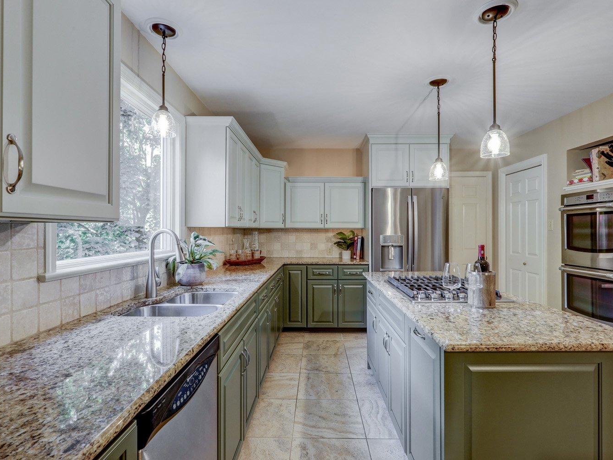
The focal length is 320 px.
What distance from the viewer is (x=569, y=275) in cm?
313

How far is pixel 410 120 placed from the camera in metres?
3.47

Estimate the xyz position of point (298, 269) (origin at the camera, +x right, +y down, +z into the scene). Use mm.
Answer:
(-102, 489, 4014)

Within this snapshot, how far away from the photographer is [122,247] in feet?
6.47

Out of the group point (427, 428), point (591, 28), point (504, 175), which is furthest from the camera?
point (504, 175)

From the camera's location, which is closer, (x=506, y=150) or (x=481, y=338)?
(x=481, y=338)

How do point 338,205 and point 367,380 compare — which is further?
point 338,205

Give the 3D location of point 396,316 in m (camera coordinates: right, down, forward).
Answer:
(0.54, 0.52, 1.90)

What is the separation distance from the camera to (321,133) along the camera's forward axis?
3.96 meters

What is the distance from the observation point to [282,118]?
3.48 m

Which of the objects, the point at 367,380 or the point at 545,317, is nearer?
the point at 545,317

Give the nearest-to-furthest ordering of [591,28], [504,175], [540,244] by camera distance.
[591,28], [540,244], [504,175]

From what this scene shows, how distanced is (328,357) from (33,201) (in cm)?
292

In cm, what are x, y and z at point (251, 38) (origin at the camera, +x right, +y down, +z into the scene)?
(-35, -121, 202)

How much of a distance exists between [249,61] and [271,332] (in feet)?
7.31

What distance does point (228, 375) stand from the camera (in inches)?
60.2

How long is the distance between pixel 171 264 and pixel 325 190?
2.54 metres

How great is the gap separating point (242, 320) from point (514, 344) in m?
1.31

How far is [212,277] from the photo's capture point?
107 inches

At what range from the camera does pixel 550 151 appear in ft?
11.4

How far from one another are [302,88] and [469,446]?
2611mm

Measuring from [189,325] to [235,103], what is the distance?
2356 mm

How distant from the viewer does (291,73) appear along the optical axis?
2466mm
